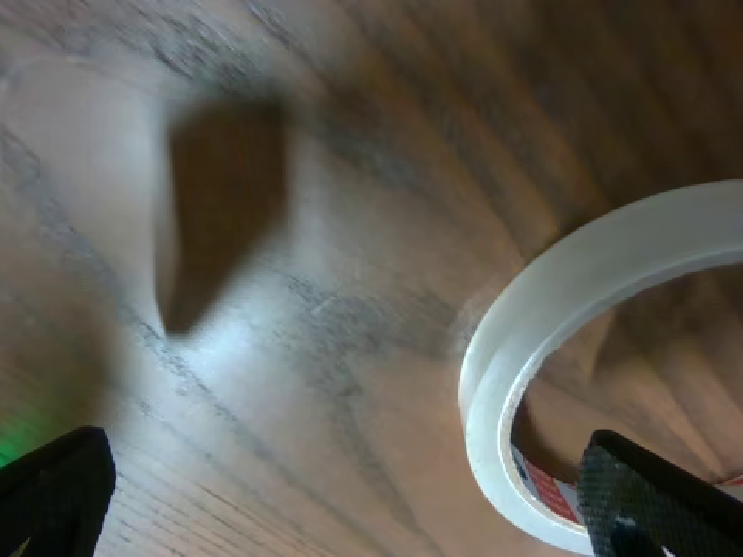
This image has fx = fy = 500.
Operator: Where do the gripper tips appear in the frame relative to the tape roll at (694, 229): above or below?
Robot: below
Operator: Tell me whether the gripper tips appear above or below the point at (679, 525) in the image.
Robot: above
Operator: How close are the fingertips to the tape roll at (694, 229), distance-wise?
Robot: 2.9 inches
